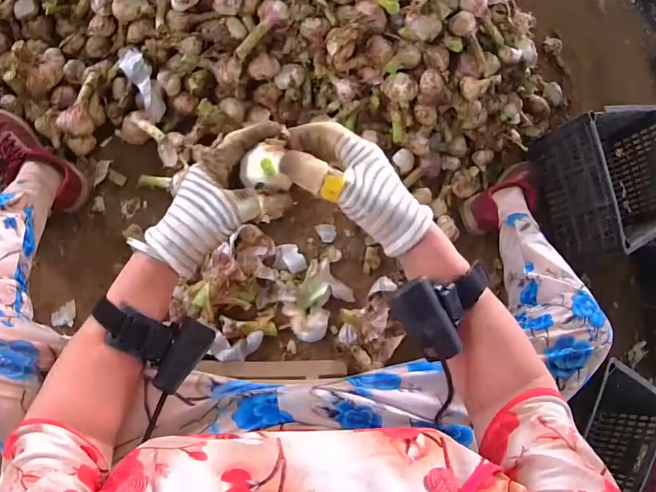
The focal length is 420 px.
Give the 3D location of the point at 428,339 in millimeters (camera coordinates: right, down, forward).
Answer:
(79, 72, 313)

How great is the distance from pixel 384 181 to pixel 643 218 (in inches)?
31.76

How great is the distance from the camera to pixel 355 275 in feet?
2.45

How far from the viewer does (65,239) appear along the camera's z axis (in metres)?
0.59

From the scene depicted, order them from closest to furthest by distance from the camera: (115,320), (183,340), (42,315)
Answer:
(115,320), (183,340), (42,315)

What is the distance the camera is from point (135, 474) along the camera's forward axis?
210mm

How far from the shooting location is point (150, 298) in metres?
0.31

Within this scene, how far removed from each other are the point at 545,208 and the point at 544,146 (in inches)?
4.89

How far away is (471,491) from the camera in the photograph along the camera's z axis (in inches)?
8.45

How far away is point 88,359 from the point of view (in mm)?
282

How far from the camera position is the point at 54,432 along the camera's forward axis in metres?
0.23

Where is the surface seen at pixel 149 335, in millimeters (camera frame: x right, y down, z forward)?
(-140, 76, 312)

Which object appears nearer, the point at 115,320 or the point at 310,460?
the point at 310,460

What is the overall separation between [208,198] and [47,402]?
218mm

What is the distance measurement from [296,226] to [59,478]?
57.4cm

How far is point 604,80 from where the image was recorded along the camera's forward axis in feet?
2.90

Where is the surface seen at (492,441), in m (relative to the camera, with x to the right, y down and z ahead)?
(0.142, 0.163, 0.303)

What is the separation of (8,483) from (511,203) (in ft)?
2.62

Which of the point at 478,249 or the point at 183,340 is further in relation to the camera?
the point at 478,249

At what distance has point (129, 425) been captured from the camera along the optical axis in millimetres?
326

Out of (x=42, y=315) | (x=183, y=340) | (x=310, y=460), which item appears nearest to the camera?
(x=310, y=460)

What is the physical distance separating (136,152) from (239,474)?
22.64 inches

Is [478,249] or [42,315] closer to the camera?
[42,315]
